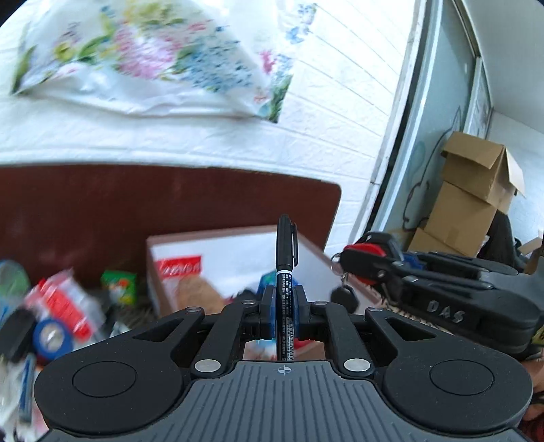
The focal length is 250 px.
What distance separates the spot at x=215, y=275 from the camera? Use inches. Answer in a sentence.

The photo places the spot at x=215, y=275 at a depth of 19.4 in.

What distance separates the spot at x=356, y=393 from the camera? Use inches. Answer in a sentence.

The photo places the spot at x=356, y=393 at a depth of 1.9 in.

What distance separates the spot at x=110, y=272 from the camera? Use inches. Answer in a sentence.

The photo places the spot at x=110, y=272 at a depth of 13.9 in.

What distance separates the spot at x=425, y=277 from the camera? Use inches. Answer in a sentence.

The photo places the spot at x=425, y=277 at a depth of 5.1 in.

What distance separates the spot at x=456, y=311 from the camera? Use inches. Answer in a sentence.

The photo places the spot at x=456, y=311 at a depth of 3.9 in.

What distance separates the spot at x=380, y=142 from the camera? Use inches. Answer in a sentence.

The photo places the spot at x=380, y=142 at a depth of 29.0 in.

